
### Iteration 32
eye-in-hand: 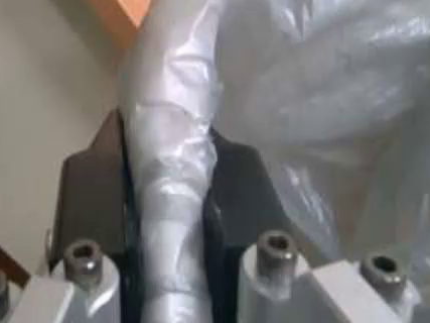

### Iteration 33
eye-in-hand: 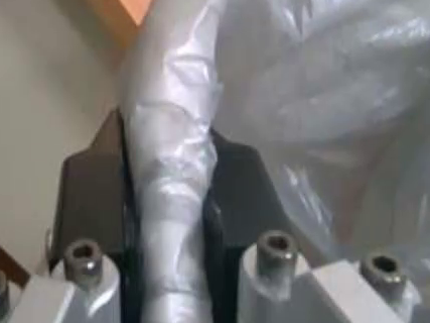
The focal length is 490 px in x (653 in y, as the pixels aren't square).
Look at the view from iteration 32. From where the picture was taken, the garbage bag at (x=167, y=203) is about 0.104 metres away.
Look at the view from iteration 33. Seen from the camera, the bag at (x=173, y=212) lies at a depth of 0.104 metres.
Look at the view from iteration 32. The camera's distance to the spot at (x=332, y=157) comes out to 0.180 metres.
